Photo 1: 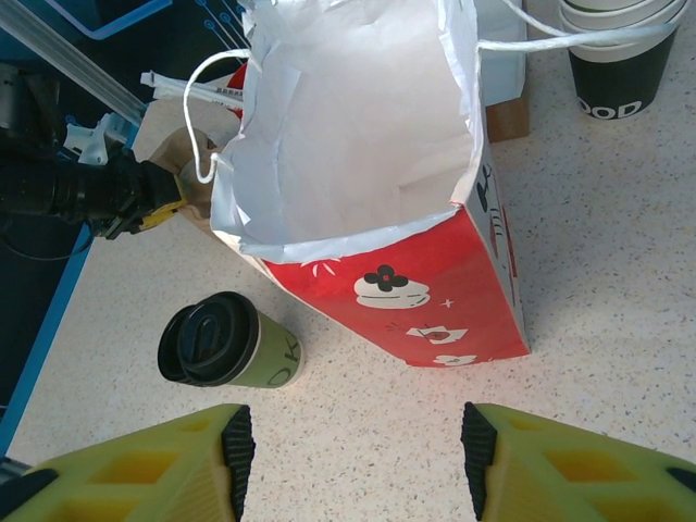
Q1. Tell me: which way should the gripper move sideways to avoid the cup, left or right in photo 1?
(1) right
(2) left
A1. 1

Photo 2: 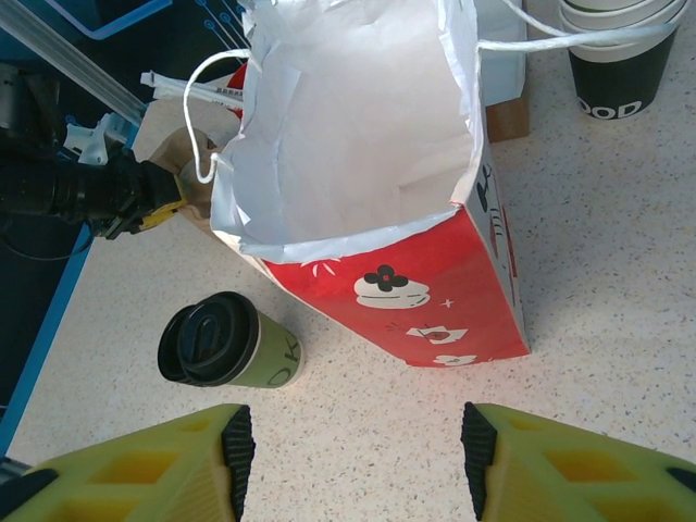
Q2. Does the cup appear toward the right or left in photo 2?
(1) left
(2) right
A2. 1

